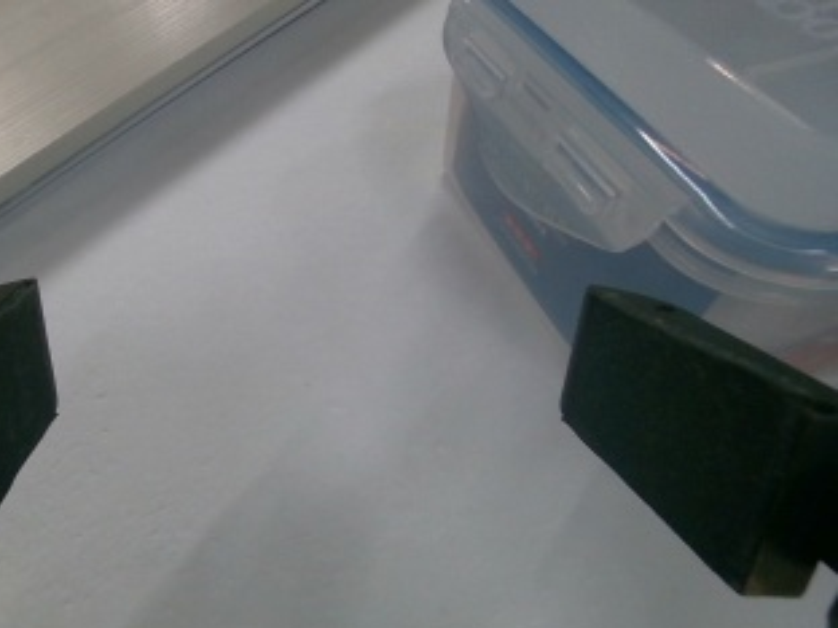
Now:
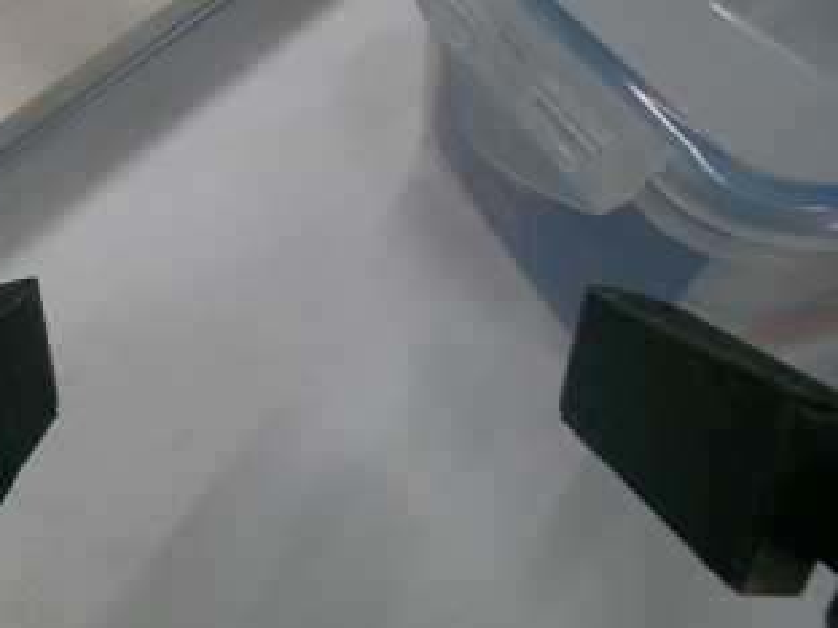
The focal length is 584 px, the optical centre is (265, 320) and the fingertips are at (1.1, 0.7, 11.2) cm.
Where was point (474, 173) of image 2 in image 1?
[494, 211]
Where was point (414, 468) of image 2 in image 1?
[436, 486]
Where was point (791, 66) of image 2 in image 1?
[791, 126]
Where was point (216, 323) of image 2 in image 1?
[245, 343]
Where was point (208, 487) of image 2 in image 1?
[238, 498]
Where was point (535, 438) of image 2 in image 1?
[550, 461]
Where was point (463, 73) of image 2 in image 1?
[488, 120]
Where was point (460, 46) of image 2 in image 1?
[487, 95]
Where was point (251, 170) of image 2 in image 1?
[279, 201]
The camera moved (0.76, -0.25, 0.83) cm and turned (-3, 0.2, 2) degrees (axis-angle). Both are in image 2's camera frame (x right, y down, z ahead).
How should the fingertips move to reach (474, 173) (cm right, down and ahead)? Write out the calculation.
Same point in image 1: (494, 211)
Lens distortion: small
With the camera's turn undone = (494, 211) rotated by (3, -0.2, -2) degrees = (490, 171)
Disparity in x = 490 - 474 = 16 px
Pixels from centre = 490 - 265 = 225 px
Depth = (focal length × move right - pixels from centre × move ahead) / disparity = (584 × 0.76 - 225 × 0.83) / 16 = (443.84 - 186.75) / 16 = 257.09 / 16 = 16.1 cm
Right of the camera = (x - centre x) × depth / focal length = (474 - 265) × 16.1 / 584 = 5.8 cm
Down from the camera = (y - centre y) × depth / focal length = (173 - 320) × 16.1 / 584 = -4.1 cm
Offset = (right, down, depth) - fingertips = (5.8, -4.1, 16.1) - (1.1, 0.7, 11.2) = (4.7, -4.8, 4.9) cm
Between the fingers? no
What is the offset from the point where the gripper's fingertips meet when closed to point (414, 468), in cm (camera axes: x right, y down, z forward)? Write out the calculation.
Same point in image 1: (436, 486)
Lens distortion: small
With the camera's turn undone = (436, 486) rotated by (3, -0.2, -2) degrees = (437, 447)
Disparity in x = 437 - 414 = 23 px
Pixels from centre = 437 - 265 = 172 px
Depth = (focal length × move right - pixels from centre × move ahead) / disparity = (584 × 0.76 - 172 × 0.83) / 23 = (443.84 - 142.76) / 23 = 301.08 / 23 = 13.1 cm
Right of the camera = (x - centre x) × depth / focal length = (414 - 265) × 13.1 / 584 = 3.3 cm
Down from the camera = (y - centre y) × depth / focal length = (468 - 320) × 13.1 / 584 = 3.3 cm
Offset = (right, down, depth) - fingertips = (3.3, 3.3, 13.1) - (1.1, 0.7, 11.2) = (2.2, 2.6, 1.9) cm
Between the fingers? no
